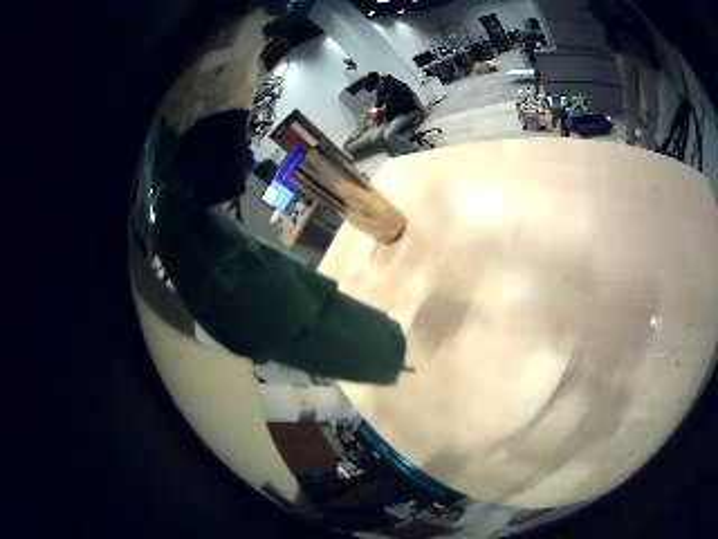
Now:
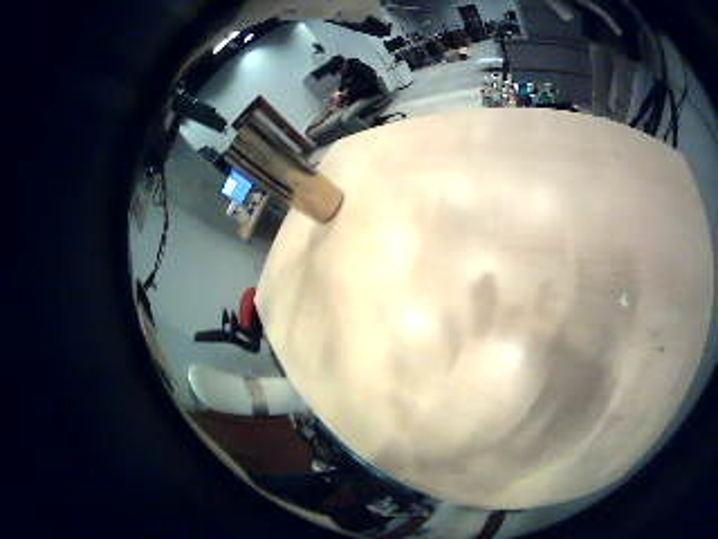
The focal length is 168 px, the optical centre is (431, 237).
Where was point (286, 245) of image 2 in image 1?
[343, 261]
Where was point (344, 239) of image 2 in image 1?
[411, 262]
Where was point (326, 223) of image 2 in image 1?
[390, 244]
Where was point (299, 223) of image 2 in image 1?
[359, 241]
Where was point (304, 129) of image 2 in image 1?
[341, 142]
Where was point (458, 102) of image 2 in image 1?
[494, 116]
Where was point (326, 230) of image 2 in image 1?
[390, 251]
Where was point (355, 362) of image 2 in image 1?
[424, 375]
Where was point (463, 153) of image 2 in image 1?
[523, 188]
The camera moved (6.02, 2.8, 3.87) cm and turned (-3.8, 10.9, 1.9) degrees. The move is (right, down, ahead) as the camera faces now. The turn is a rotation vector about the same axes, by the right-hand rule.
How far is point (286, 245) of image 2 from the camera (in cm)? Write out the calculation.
Match in image 1: (343, 261)
Lens distortion: too large to triangulate
Estimated depth: about 40.0 cm
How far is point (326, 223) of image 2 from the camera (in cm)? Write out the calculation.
Match in image 1: (390, 244)
Lens distortion: too large to triangulate
Estimated depth: about 34.9 cm
